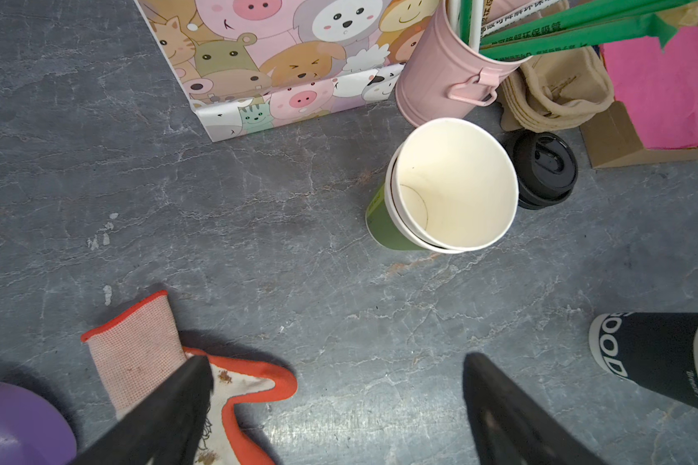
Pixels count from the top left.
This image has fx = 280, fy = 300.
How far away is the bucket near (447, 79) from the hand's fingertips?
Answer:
about 262 mm
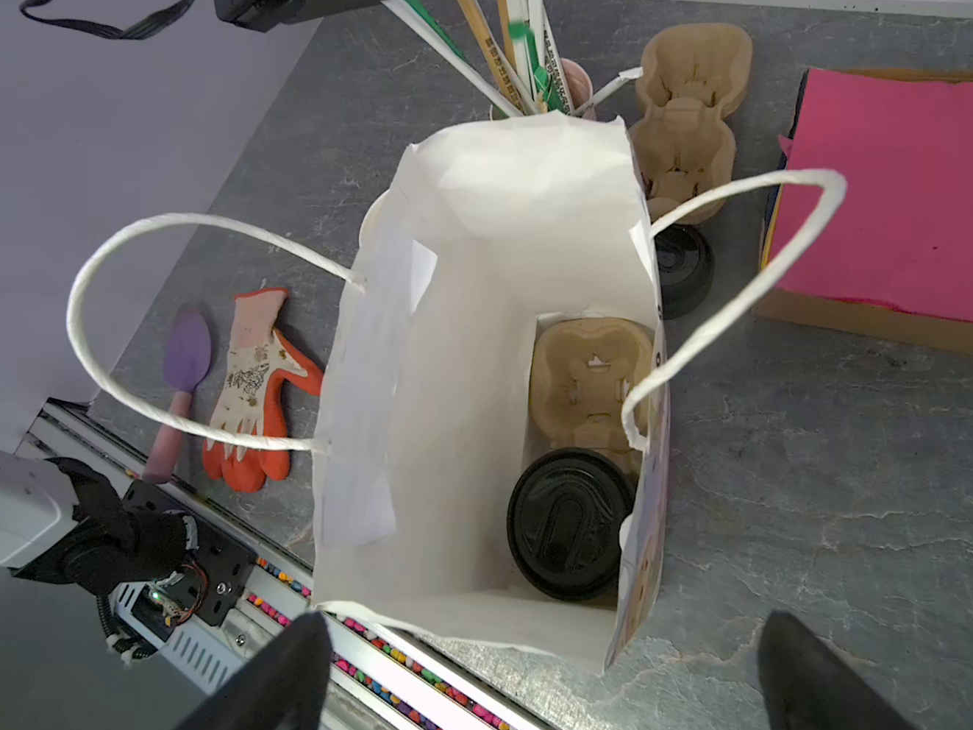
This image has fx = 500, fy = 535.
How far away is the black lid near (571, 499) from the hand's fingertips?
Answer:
about 229 mm
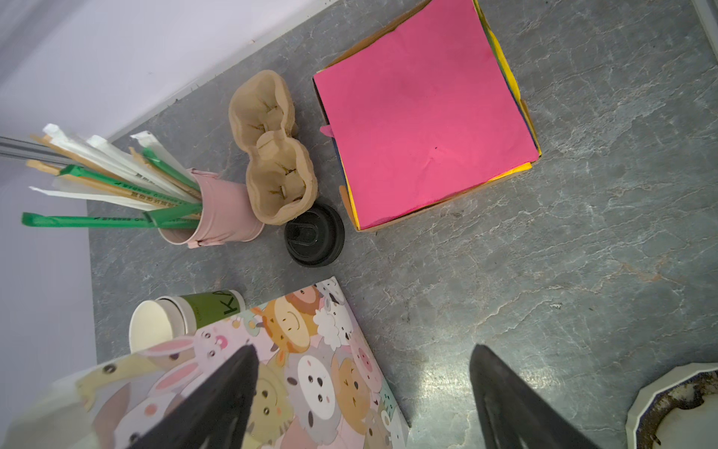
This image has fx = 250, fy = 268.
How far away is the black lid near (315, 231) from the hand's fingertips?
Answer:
about 270 mm
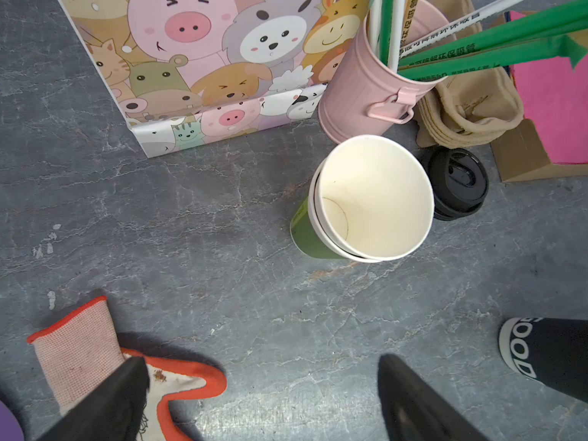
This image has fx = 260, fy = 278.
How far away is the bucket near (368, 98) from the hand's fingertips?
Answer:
about 260 mm
